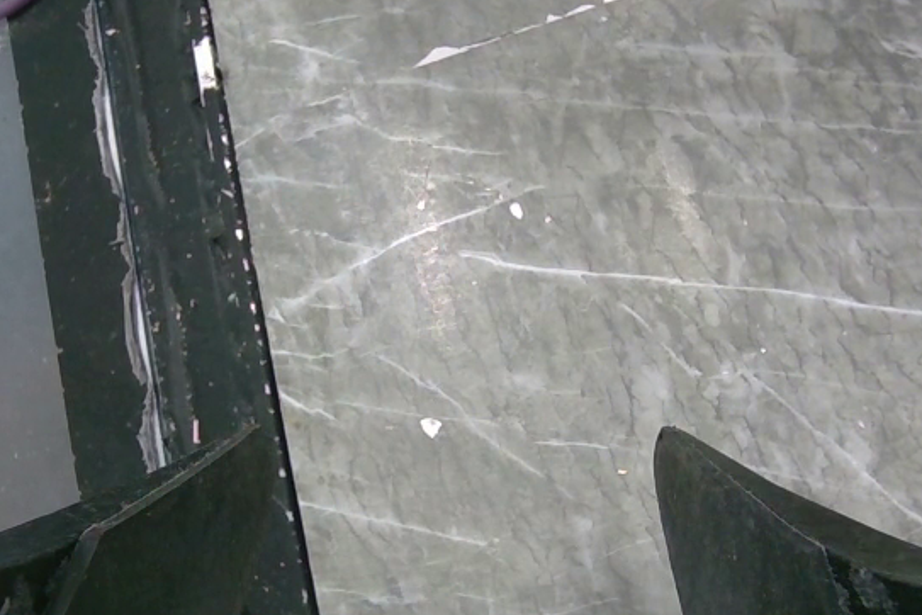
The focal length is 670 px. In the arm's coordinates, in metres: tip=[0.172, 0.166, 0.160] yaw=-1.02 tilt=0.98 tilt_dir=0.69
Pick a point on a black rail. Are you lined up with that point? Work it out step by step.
Black rail: at (150, 298)
Spot straight below the gripper: (546, 434)
Offset right in the image ≈ -0.203 m
Offset up in the image ≈ 0.069 m
Image right, in the arm's axes = (cos(yaw), sin(yaw)) = (cos(-1.02), sin(-1.02)) = (0.523, -0.852)
Image up, in the arm's axes = (-sin(yaw), cos(yaw)) = (0.852, 0.523)
Move = offset right × image right + offset up × image up = -0.203 × (0.523, -0.852) + 0.069 × (0.852, 0.523) = (-0.047, 0.209) m
Target = tip + move = (0.172, 0.166) + (-0.047, 0.209) = (0.125, 0.375) m
Distance to move = √((-0.047)² + 0.209²) = 0.214 m
Lined up (within 0.02 m)? 0.214 ≥ 0.02, so no
